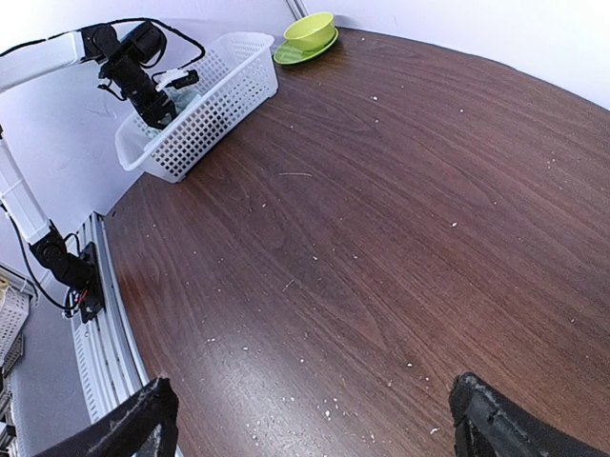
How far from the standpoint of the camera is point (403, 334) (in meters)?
0.286

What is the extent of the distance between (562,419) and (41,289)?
0.936 m

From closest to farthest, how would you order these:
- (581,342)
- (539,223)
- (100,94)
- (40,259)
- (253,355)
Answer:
(581,342)
(539,223)
(253,355)
(40,259)
(100,94)

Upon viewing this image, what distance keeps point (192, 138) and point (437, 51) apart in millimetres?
451

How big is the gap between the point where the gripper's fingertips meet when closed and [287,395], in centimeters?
23.8

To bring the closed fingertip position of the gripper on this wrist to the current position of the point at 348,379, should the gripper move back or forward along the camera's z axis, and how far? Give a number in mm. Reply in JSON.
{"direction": "forward", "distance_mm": 193}

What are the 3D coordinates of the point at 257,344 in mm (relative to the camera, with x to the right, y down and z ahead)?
(-58, 131, 341)

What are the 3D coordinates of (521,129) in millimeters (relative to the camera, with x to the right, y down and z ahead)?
(270, -124, 338)

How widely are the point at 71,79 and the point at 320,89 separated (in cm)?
52.6

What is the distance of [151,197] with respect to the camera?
588 mm

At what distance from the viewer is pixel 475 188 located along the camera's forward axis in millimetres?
329

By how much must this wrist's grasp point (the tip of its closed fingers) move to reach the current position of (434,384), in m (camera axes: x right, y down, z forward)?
(0.109, 0.086, 0.159)

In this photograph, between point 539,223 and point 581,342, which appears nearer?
point 581,342

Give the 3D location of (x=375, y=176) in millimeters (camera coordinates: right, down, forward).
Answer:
(81, -62, 393)

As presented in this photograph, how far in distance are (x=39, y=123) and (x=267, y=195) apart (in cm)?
55.2

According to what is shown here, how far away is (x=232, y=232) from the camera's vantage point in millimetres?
444

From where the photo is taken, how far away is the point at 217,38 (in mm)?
656

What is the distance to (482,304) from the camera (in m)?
0.268

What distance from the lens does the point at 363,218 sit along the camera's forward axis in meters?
0.369

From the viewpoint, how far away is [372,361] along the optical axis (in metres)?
0.285

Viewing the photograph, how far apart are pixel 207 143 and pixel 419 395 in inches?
20.23

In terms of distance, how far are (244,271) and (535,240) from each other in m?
0.338

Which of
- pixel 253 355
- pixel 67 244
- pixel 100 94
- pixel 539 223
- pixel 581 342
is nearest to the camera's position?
pixel 581 342

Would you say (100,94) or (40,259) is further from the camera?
(100,94)

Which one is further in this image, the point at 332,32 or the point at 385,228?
the point at 332,32

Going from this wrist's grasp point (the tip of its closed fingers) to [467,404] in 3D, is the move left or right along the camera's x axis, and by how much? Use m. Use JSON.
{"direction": "right", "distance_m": 0.046}

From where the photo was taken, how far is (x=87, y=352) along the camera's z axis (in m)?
0.448
